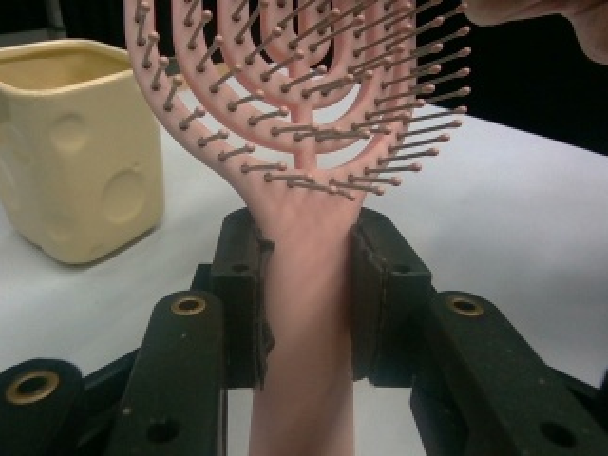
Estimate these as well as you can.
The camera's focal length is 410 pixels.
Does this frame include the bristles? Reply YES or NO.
YES.

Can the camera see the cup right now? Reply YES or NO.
YES.

